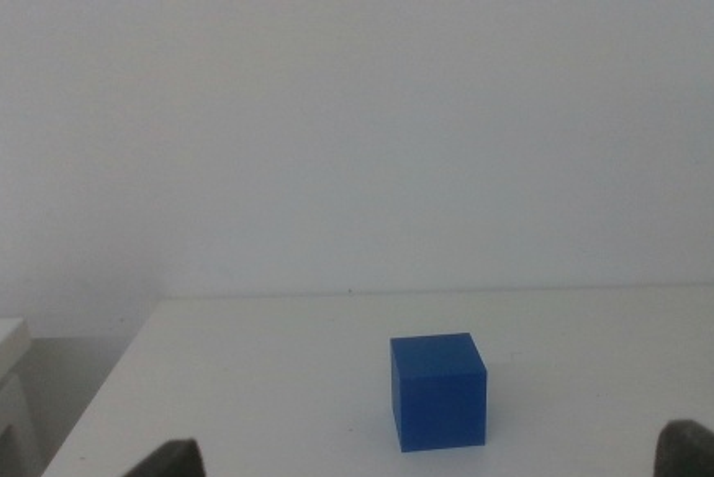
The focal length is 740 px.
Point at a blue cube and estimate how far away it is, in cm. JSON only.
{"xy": [436, 361], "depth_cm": 45.3}
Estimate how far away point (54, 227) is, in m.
0.636
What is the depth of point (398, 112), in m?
0.600
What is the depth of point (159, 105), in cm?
59.5
